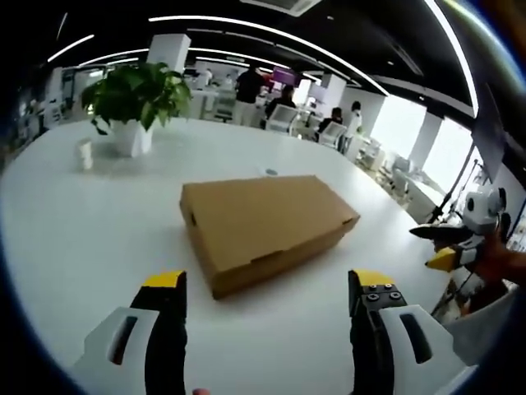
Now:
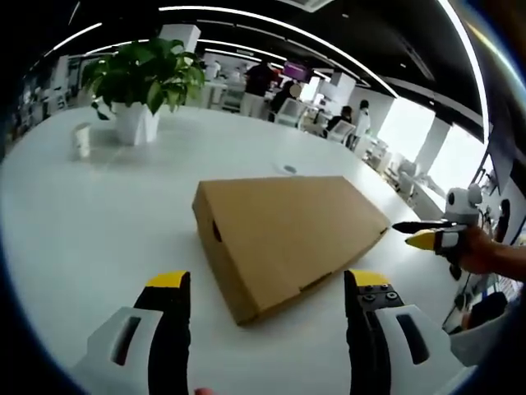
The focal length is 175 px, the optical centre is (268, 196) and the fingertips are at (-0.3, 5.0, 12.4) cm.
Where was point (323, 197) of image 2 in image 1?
[294, 194]
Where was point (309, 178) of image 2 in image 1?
[282, 178]
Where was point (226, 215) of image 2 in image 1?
[206, 212]
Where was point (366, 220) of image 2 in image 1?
[331, 211]
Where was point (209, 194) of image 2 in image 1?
[191, 195]
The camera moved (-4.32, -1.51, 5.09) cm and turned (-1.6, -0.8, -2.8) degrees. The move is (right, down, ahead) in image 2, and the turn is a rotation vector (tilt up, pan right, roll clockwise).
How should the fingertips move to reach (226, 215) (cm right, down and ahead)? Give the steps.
Same point in image 1: (206, 212)
Lens distortion: too large to triangulate
Estimated depth ≈ 16.8 cm
Right of the camera ≈ -4.2 cm
Down from the camera ≈ 1.8 cm
From the fingertips = (right, down, depth) - fingertips = (-4.2, 1.8, 16.8) - (-0.3, 5.0, 12.4) = (-3.9, -3.2, 4.4) cm
Between the fingers? no
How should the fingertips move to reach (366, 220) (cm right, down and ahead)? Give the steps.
Same point in image 1: (331, 211)
Lens distortion: too large to triangulate
Estimated depth ≈ 24.2 cm
Right of the camera ≈ 15.3 cm
Down from the camera ≈ 3.7 cm
From the fingertips = (right, down, depth) - fingertips = (15.3, 3.7, 24.2) - (-0.3, 5.0, 12.4) = (15.6, -1.3, 11.8) cm
Between the fingers? no
